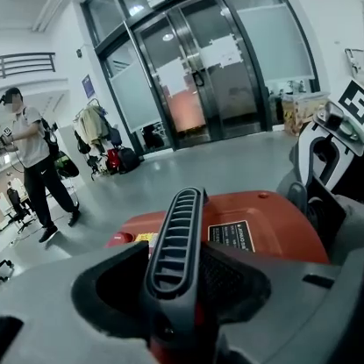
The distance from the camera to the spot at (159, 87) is 6.8 feet.
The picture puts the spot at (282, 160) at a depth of 3.5 feet.
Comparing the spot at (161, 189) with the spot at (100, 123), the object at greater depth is the spot at (100, 123).
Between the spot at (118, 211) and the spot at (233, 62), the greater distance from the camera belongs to the spot at (233, 62).
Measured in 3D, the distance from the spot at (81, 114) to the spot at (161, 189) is 7.9 feet.
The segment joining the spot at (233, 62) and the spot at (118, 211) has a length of 8.4 feet.
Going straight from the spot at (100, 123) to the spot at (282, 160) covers 9.1 feet.
